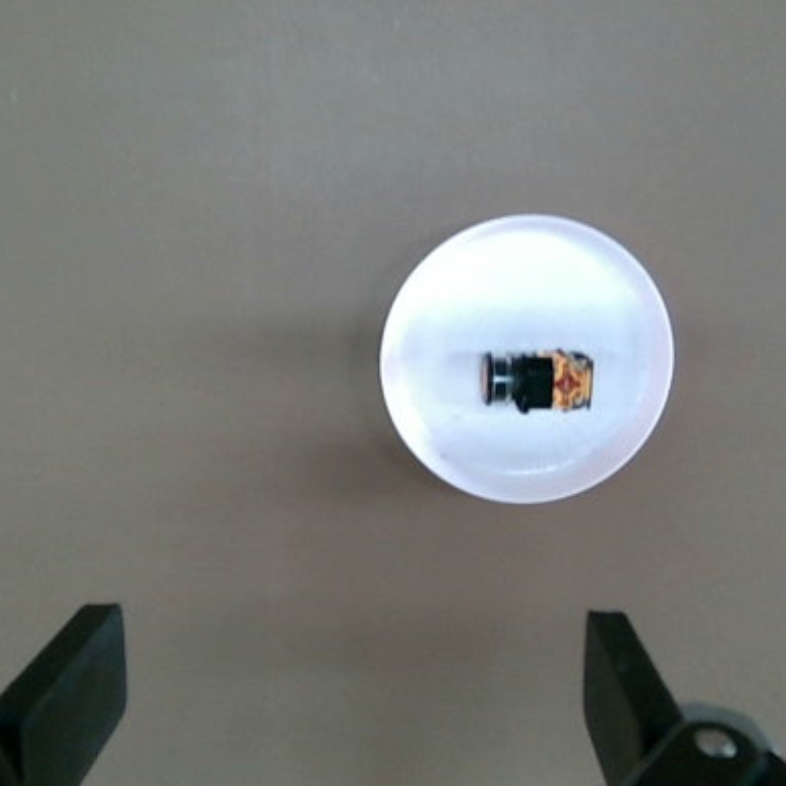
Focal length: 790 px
1. Is the plate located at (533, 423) located on the left relative to the gripper in this image?
Options: No | Yes
No
2. Distance from the jaw tips to the plate along the approach axis?
Options: 99 millimeters | 661 millimeters | 186 millimeters | 350 millimeters
350 millimeters
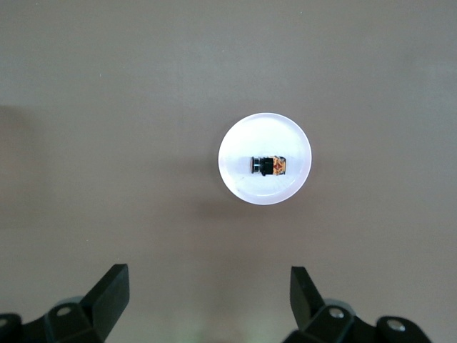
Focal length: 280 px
3. Is the plate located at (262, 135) located on the left relative to the gripper in this image?
Options: No | Yes
No
4. Distance from the jaw tips to the plate along the approach axis?
Options: 400 millimeters | 262 millimeters
400 millimeters
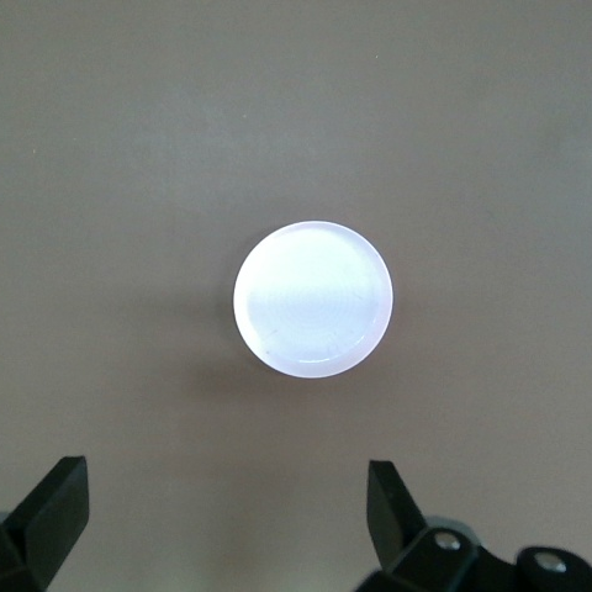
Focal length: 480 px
5. Is the plate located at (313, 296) located on the left relative to the gripper in this image?
Options: No | Yes
No
6. Distance from the jaw tips to the plate along the approach axis?
Options: 249 millimeters | 407 millimeters
407 millimeters
